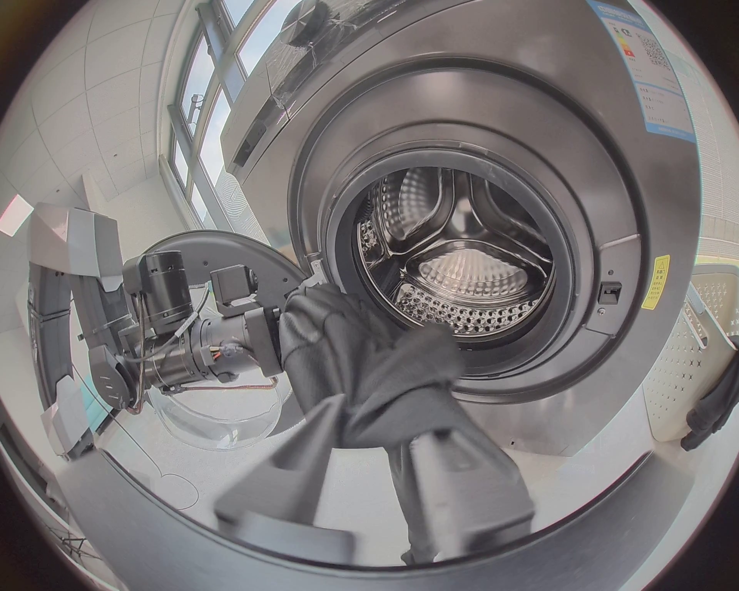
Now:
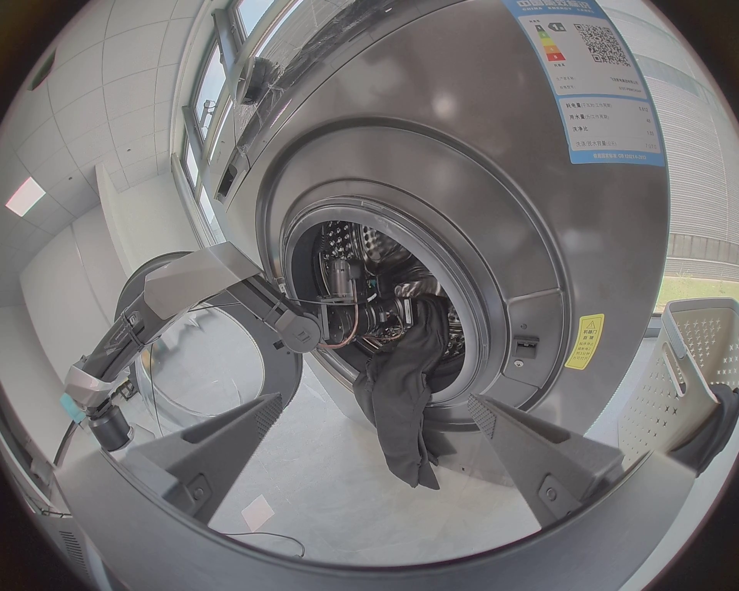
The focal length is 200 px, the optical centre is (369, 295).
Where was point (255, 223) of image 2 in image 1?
[288, 189]
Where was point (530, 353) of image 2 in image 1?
[613, 299]
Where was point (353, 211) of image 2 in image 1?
[446, 154]
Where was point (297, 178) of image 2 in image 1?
[359, 124]
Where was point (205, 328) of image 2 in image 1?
hidden
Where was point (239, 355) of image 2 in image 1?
hidden
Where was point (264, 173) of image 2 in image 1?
[310, 123]
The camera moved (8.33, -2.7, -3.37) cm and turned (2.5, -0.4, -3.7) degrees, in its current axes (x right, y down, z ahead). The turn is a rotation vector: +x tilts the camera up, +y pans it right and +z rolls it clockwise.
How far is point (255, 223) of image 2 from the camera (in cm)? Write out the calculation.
In image 1: (288, 189)
Lens distortion: too large to triangulate
Depth: about 29.1 cm
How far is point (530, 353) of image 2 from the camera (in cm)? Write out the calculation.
In image 1: (613, 299)
Lens distortion: too large to triangulate
Depth: about 14.1 cm
